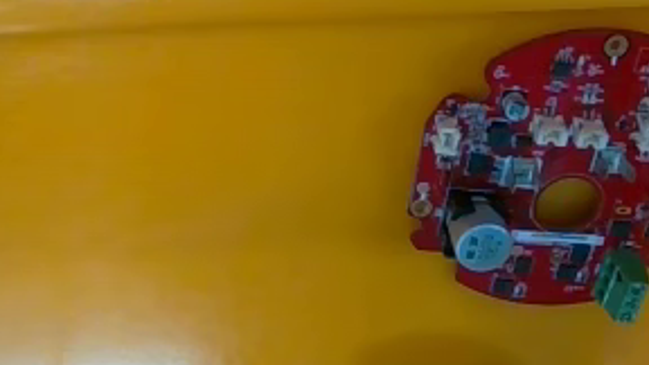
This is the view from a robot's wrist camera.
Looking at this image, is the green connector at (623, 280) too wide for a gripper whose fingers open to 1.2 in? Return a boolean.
false

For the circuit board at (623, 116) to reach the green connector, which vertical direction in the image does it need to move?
down

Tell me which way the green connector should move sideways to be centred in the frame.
left

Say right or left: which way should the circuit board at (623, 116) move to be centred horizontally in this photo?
left

